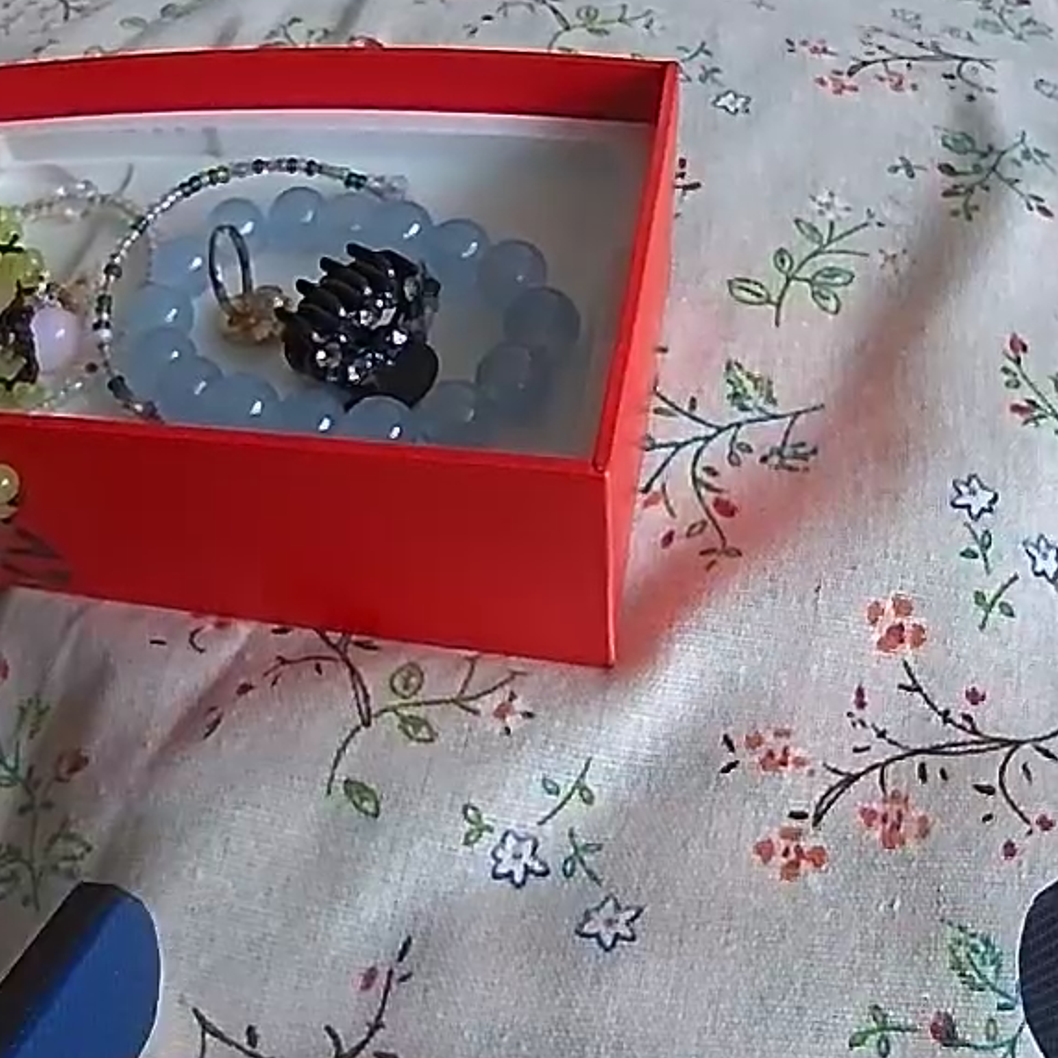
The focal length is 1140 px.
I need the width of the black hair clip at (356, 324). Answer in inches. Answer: 0.9 inches
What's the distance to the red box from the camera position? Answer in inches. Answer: 6.4 inches
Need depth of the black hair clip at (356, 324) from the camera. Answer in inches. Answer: 6.5 inches
